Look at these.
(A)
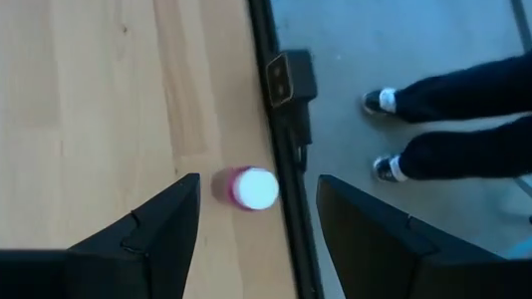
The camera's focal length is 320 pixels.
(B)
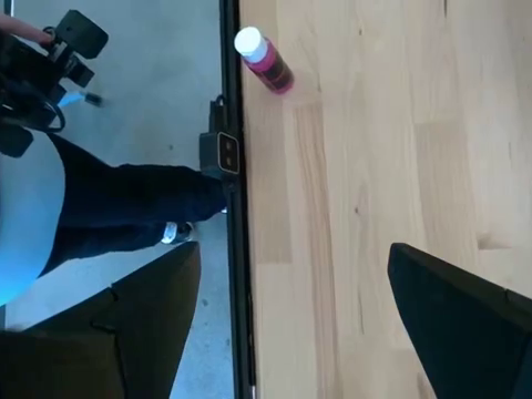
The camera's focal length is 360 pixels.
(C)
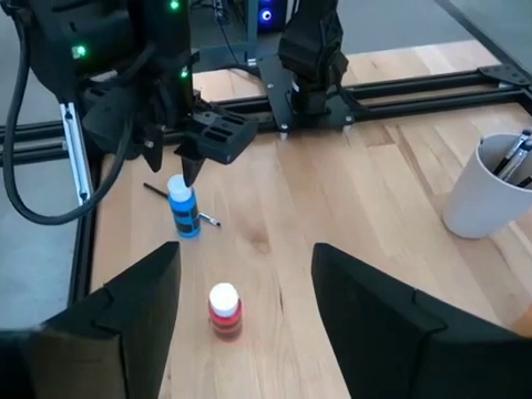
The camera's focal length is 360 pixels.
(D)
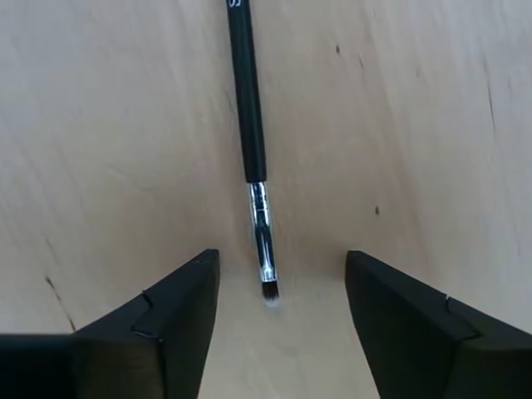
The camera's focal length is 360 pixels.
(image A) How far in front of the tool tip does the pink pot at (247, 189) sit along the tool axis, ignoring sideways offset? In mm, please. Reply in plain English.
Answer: Only counting the approach direction, the pink pot at (247, 189) is forward of the fingertip plane by 90 millimeters.
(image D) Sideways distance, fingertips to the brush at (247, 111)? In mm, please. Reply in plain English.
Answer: With respect to the gripper tips, the lateral displacement of the brush at (247, 111) is 10 millimeters left.
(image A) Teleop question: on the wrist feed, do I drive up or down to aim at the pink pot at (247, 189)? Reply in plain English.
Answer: Aiming the end effector at the pink pot at (247, 189) requires, in the camera image, a move down.
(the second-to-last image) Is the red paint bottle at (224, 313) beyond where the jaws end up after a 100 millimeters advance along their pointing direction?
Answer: yes
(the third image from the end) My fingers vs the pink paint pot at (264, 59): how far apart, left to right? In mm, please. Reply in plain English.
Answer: The lateral shift required before the jaws line up with the pink paint pot at (264, 59) is 11 millimeters left.
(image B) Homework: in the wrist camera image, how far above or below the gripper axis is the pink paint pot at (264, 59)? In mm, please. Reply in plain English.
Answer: Looking through the wrist camera, the vertical separation between the gripper's forward line and the pink paint pot at (264, 59) is 58 millimeters up.
